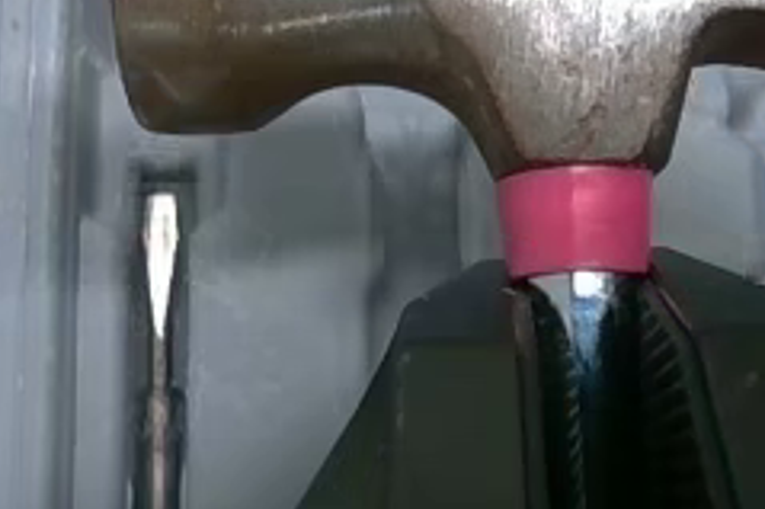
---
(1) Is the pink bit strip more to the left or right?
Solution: right
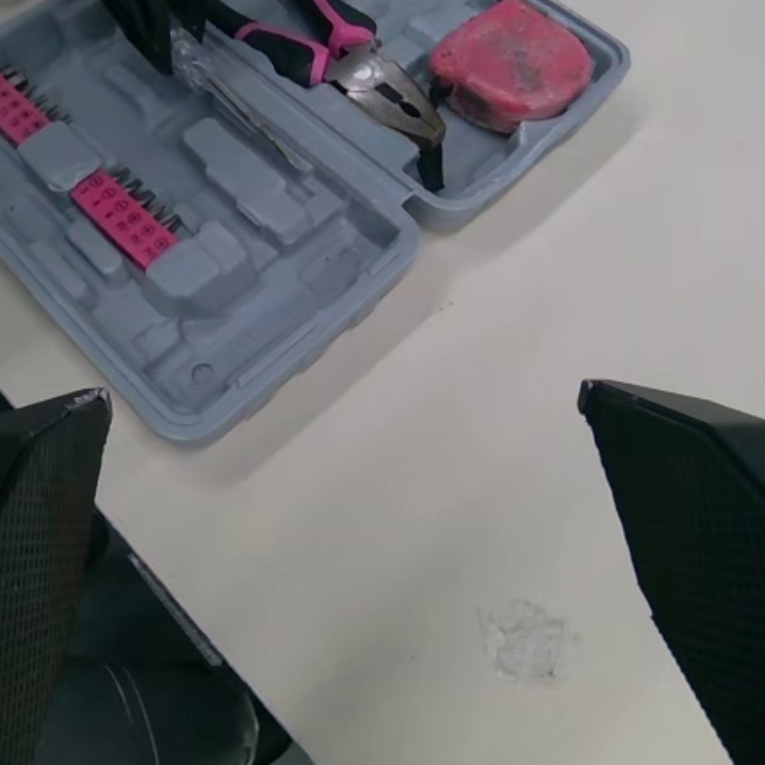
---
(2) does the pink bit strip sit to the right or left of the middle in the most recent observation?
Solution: left
